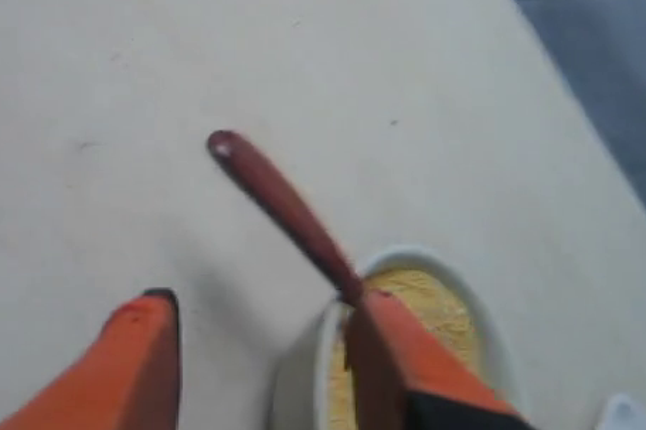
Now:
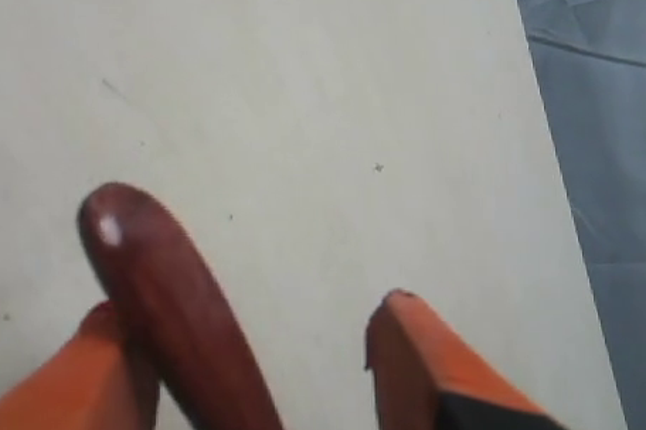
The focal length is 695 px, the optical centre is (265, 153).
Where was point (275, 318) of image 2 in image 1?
[342, 219]
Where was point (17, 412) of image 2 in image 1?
on the gripper
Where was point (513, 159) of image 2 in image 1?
[523, 92]
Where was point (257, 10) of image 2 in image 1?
[281, 33]
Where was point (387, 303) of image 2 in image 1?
on the gripper
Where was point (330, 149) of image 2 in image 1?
[355, 109]
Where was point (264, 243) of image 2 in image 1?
[322, 174]
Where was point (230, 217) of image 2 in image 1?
[295, 160]
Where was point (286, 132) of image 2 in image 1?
[320, 103]
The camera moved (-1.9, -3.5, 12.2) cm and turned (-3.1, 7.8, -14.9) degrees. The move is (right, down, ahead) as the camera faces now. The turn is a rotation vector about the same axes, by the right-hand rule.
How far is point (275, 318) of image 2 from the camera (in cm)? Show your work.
Same point in image 1: (342, 219)
Lens distortion: small
With the camera's turn undone = (342, 219) rotated by (3.1, -7.8, 14.9) degrees = (233, 187)
Parallax in y = 187 - 318 = -131 px
Pixels from centre = 187 - 153 = 34 px
Depth = (focal length * move down - pixels from centre * move ahead) / parallax = (695 * (-3.5) - 34 * 12.2) / (-131) = (-2432.5 - 414.8) / (-131) = -2847.3 / (-131) = 21.7 cm
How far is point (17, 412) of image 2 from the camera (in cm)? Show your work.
Same point in image 1: it moves with the camera, so can't triangulate
Estimated depth: about 7.8 cm
